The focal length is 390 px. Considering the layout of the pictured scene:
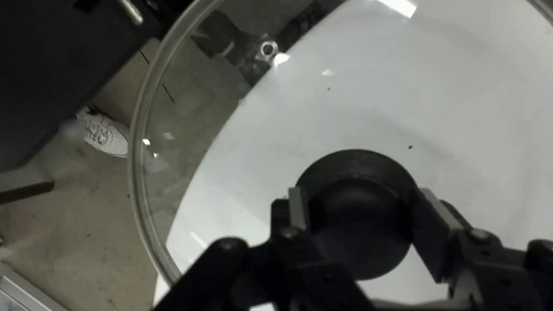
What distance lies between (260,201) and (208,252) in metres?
0.23

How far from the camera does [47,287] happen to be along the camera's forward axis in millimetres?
1493

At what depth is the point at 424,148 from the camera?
0.985ft

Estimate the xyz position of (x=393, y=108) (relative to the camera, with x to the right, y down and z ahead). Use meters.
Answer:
(0.089, -0.036, 0.301)

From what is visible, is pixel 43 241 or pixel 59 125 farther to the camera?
pixel 43 241

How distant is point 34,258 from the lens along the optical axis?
148.3 centimetres

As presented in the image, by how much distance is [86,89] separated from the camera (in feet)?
0.99

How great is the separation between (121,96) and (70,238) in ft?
1.87

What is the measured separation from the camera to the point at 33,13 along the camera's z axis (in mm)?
302

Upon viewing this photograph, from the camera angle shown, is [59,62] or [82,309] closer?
[59,62]

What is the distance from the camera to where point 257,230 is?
356 mm

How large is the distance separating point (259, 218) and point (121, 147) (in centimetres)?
97.6

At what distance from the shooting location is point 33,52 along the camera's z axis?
31.1cm

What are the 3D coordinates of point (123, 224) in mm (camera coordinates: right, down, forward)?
(-519, 234, 1339)

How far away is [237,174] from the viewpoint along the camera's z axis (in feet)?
1.13

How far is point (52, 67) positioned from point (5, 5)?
0.191 feet

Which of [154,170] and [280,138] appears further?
[280,138]
